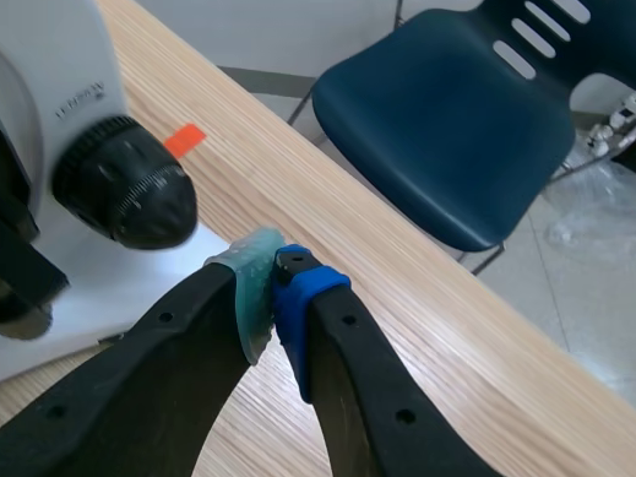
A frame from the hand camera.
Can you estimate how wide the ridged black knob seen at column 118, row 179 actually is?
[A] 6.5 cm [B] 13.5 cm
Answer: [A] 6.5 cm
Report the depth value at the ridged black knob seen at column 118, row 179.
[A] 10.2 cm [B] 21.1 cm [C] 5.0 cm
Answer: [B] 21.1 cm
